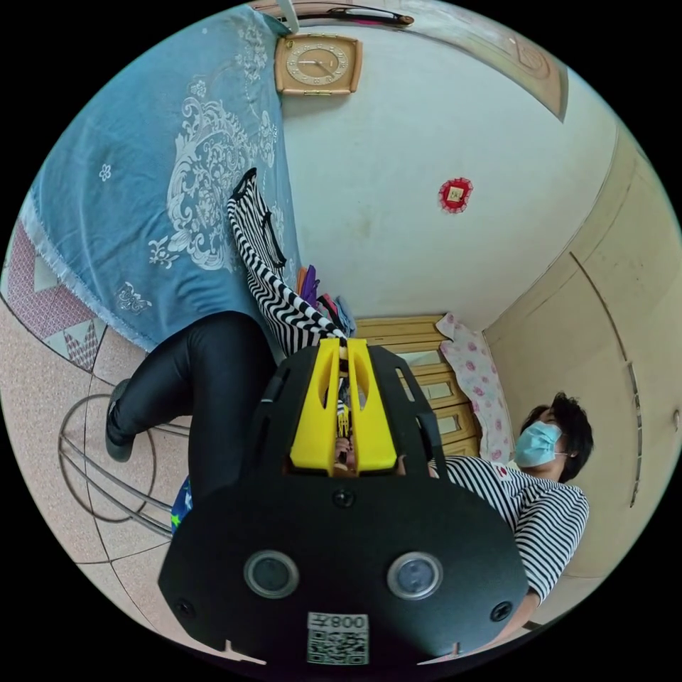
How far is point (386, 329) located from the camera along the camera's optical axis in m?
2.839

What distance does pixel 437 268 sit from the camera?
2144 millimetres

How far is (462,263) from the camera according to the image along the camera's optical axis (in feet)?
6.739

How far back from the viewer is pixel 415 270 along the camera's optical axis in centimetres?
215.7

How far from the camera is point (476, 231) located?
1642mm

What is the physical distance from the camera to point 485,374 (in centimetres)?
244.3

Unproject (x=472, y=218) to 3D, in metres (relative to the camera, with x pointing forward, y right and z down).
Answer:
(1.500, 1.279, -1.266)

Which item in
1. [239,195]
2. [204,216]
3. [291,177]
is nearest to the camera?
[204,216]

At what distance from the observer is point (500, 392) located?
240.3 cm

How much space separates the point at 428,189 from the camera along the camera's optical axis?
4.219 feet

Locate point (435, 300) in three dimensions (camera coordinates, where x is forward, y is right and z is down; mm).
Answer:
(2694, 1323, -653)

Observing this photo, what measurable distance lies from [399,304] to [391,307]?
0.128 m

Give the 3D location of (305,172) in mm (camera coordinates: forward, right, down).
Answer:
(1120, -288, -1272)

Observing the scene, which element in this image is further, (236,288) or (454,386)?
(454,386)

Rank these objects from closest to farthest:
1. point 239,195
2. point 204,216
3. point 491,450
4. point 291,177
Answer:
point 204,216 → point 239,195 → point 291,177 → point 491,450

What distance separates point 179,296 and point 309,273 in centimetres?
143.2

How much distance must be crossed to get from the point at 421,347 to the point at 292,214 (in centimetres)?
229.1

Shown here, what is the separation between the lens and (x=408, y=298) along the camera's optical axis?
263.6cm

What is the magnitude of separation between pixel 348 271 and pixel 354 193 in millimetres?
900

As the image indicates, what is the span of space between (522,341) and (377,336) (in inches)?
99.06

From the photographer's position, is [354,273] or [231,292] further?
[354,273]

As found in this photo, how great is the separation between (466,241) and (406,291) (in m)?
0.996

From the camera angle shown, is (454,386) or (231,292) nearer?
(231,292)
